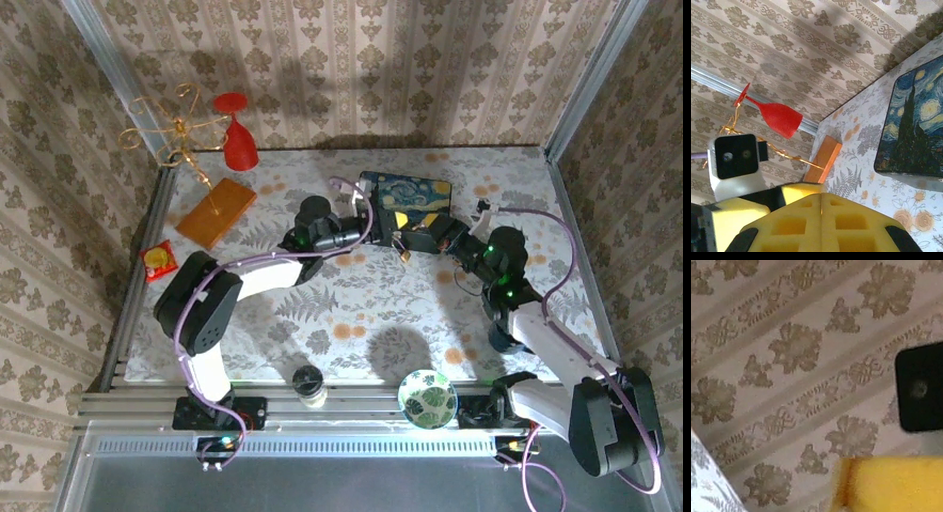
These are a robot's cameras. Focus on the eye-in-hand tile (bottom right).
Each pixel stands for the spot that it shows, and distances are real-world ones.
* **measured distance the spot at column 740, row 389 to the spot at column 726, row 302:** 11.5 cm
* **the spot at column 872, row 267 depth estimate:** 58.6 cm
* **the spot at column 799, row 462 camera range:** 64.0 cm
* **distance from camera to the spot at column 740, row 389:** 63.1 cm
* **the spot at column 881, row 358 → the spot at column 754, row 439 length:** 20.4 cm
